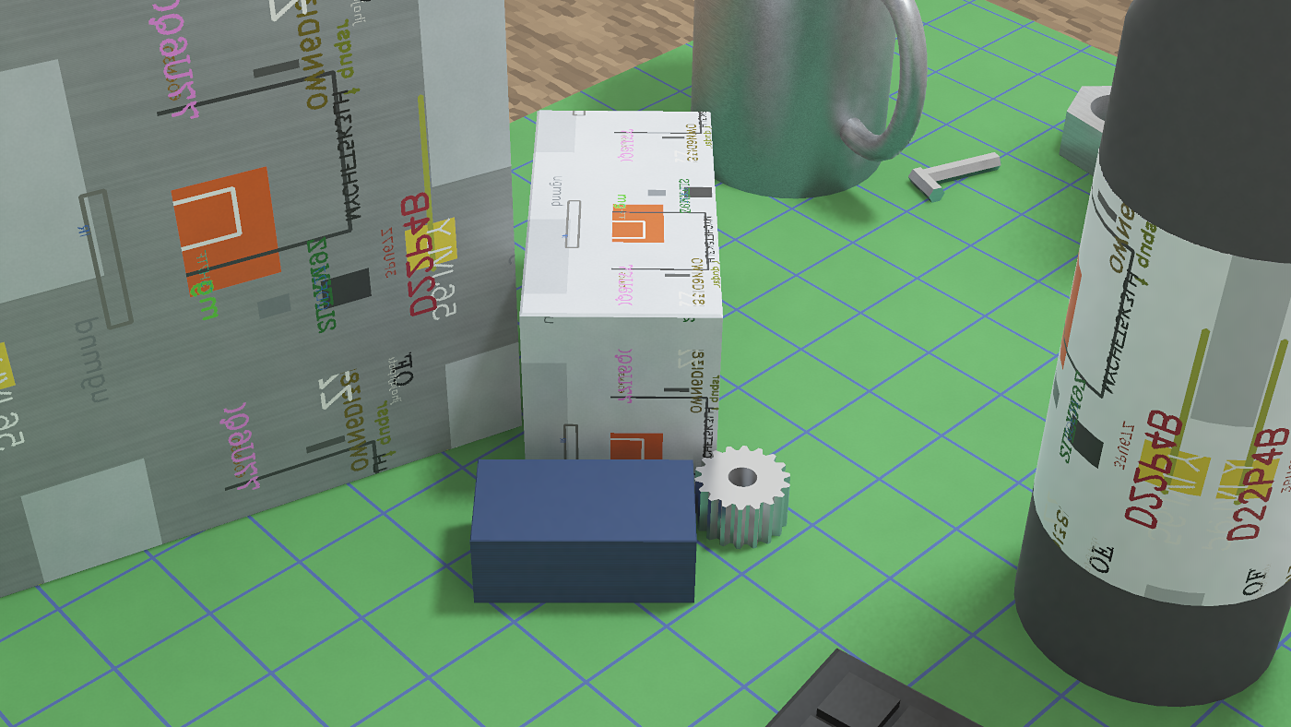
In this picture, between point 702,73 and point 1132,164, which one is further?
point 702,73

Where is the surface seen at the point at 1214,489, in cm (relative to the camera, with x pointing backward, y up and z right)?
(-44.8, -3.1, 14.2)

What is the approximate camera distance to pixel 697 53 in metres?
0.69

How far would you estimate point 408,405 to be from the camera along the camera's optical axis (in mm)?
559

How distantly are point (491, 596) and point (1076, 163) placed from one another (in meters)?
0.33

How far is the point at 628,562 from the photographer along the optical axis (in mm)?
516

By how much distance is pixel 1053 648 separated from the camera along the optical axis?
0.51 m

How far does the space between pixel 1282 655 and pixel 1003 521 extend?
9.0cm

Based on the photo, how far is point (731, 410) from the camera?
0.60 meters

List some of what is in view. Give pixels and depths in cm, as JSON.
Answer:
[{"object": "box", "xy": [621, 288], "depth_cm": 53.6}, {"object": "block", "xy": [584, 531], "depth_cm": 51.3}]

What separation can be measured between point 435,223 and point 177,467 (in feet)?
0.34

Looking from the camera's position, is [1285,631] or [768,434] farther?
[768,434]

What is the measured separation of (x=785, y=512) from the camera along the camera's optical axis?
0.55 metres

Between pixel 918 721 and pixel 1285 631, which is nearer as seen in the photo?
pixel 918 721

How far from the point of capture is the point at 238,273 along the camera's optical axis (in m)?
0.50

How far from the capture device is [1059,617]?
50.0 centimetres

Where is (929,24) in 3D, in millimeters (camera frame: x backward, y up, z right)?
(-813, 154, 129)

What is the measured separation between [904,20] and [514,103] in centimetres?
169.8
